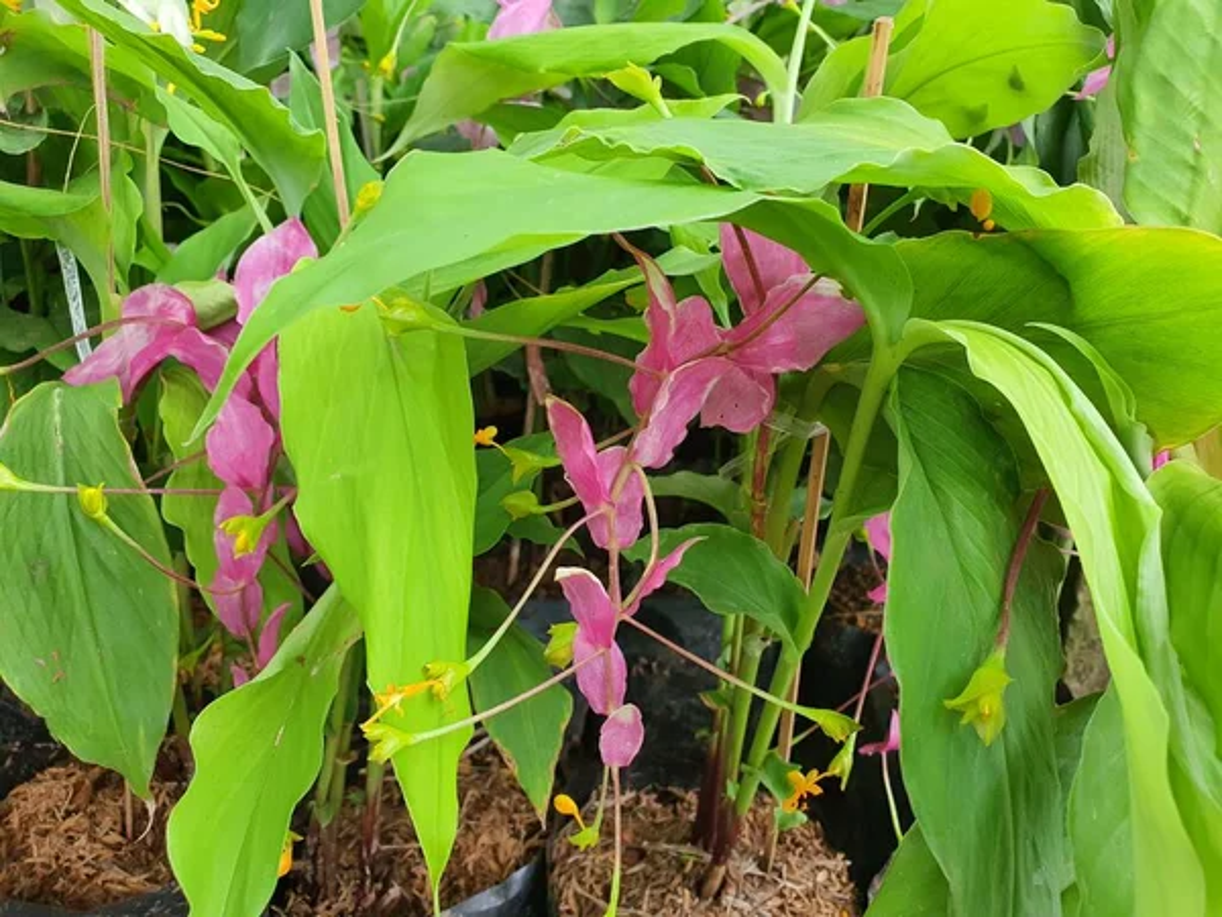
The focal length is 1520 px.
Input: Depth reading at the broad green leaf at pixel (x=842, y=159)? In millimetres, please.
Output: 413 mm.
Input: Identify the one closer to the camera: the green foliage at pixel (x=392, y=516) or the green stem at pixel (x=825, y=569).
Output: The green foliage.
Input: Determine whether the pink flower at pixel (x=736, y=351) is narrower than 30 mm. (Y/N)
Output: N.
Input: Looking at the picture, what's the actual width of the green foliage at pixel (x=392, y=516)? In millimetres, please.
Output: 51 mm.
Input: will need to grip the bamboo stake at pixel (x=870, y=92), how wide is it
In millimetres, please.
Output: 6 mm.
